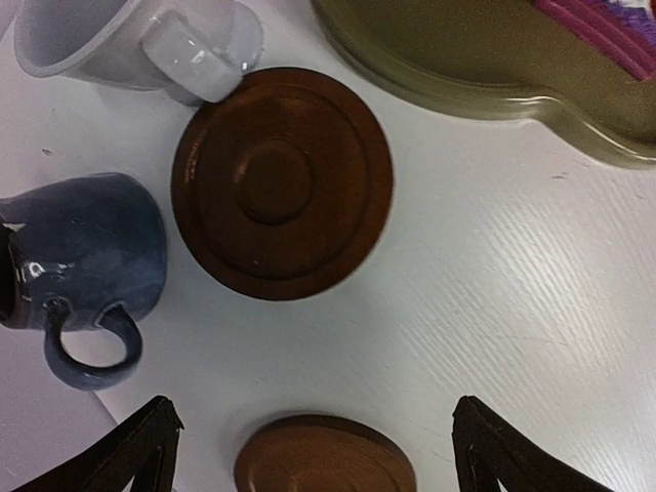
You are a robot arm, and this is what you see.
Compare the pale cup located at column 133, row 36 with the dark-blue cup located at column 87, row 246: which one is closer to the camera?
pale cup

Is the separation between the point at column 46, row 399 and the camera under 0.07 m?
no

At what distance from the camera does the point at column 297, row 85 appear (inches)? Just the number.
5.7

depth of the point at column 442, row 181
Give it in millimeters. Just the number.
146

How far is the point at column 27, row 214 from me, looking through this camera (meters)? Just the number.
0.118

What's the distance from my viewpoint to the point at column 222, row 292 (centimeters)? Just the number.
17.7

